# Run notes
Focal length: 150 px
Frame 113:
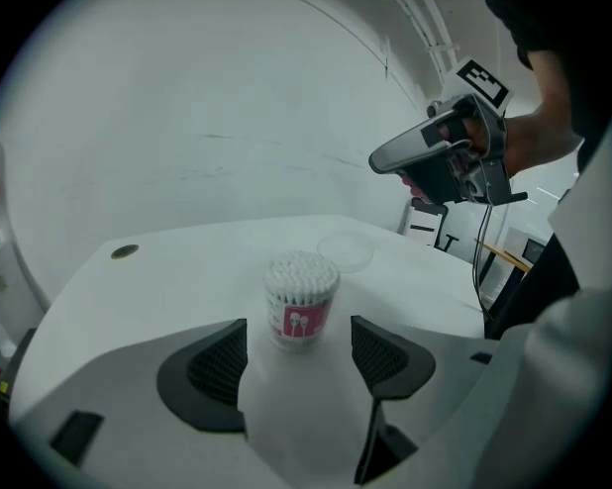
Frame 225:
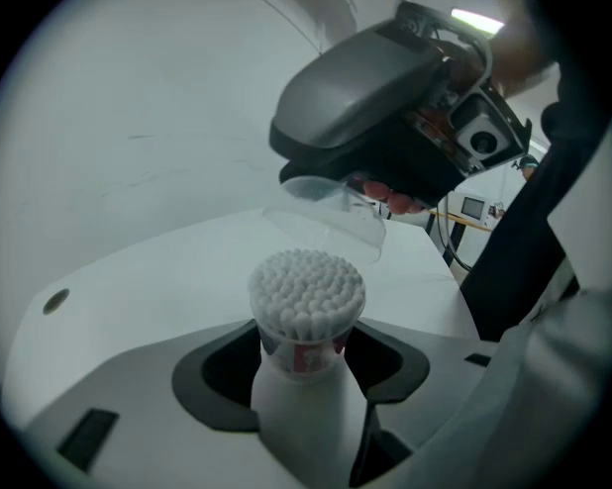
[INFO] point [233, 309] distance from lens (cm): 14.0
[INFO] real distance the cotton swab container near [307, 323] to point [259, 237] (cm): 28.3
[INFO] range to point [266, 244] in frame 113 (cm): 32.4
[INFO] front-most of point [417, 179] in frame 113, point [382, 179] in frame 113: point [417, 179] in frame 113
